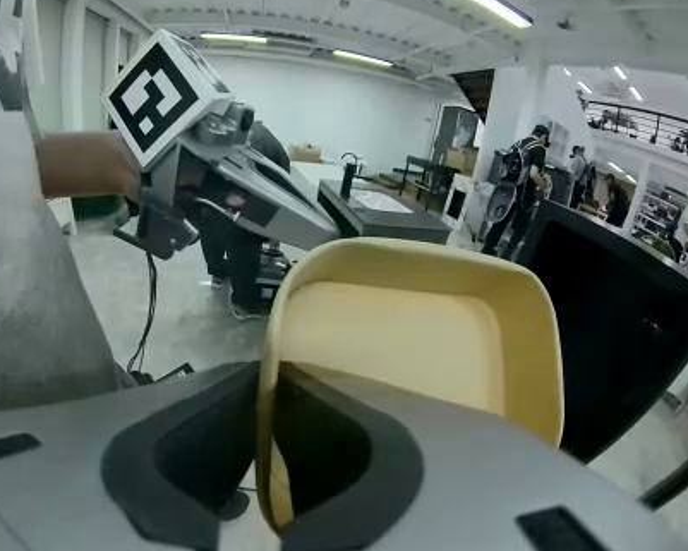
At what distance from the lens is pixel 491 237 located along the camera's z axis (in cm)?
353.7

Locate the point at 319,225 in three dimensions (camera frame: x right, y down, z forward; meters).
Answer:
(-0.016, -0.035, 0.183)

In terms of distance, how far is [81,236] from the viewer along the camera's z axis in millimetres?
1530

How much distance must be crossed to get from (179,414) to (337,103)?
18.948 ft

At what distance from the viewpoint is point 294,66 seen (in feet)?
13.23

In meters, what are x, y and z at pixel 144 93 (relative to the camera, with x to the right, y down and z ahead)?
(-0.121, -0.114, 0.107)

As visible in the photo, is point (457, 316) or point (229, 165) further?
point (457, 316)

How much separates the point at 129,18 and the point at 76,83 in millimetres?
1906

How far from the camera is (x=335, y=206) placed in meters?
1.45

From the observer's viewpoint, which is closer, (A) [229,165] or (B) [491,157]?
(A) [229,165]

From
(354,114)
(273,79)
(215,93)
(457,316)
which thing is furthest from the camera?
(354,114)

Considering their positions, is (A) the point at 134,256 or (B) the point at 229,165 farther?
(A) the point at 134,256

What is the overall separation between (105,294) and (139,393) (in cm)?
183.4

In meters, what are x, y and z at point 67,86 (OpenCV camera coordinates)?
(-2.807, -1.929, 1.263)

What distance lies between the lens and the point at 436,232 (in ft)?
4.22

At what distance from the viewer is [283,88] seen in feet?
13.78

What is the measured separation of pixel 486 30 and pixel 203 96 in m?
4.19

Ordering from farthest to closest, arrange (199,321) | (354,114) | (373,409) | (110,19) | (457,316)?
(354,114) → (110,19) → (199,321) → (457,316) → (373,409)

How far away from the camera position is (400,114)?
5.09m

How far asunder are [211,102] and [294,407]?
0.17 metres

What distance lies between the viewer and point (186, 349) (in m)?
1.18

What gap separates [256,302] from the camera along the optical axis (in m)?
1.48

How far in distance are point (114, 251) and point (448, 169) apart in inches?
189.54
